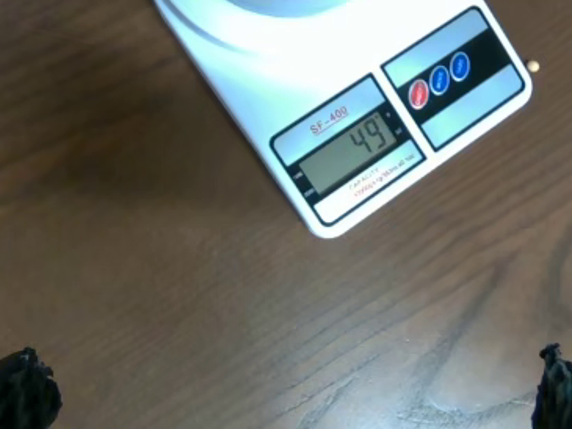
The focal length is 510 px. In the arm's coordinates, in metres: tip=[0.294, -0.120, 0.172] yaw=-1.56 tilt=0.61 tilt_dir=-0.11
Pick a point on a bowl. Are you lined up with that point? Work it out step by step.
Bowl: at (270, 0)
Where the gripper would land, going straight down: (269, 324)
Gap right in the image ≈ -0.003 m
Gap up in the image ≈ 0.140 m
Image right, in the arm's axes = (cos(yaw), sin(yaw)) = (cos(-1.56), sin(-1.56)) = (0.011, -1.000)
Image up, in the arm's axes = (-sin(yaw), cos(yaw)) = (1.000, 0.011)
Move = gap right × image right + gap up × image up = -0.003 × (0.011, -1.000) + 0.140 × (1.000, 0.011) = (0.140, 0.005) m
New position = tip + move = (0.294, -0.120) + (0.140, 0.005) = (0.434, -0.115) m
Length of the move = √(0.140² + 0.005²) = 0.140 m
Lined up (within 0.02 m)? 0.140 ≥ 0.02, so no
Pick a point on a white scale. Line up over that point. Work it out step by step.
White scale: at (364, 86)
Where the gripper would land, going straight down: (269, 324)
Gap right in the image ≈ 0.047 m
Gap up in the image ≈ 0.124 m
Image right, in the arm's axes = (cos(yaw), sin(yaw)) = (cos(-1.56), sin(-1.56)) = (0.011, -1.000)
Image up, in the arm's axes = (-sin(yaw), cos(yaw)) = (1.000, 0.011)
Move = gap right × image right + gap up × image up = 0.047 × (0.011, -1.000) + 0.124 × (1.000, 0.011) = (0.125, -0.046) m
New position = tip + move = (0.294, -0.120) + (0.125, -0.046) = (0.419, -0.166) m
Length of the move = √(0.125² + (-0.046)²) = 0.133 m
Lined up already (within 0.02 m)? 0.133 ≥ 0.02, so no
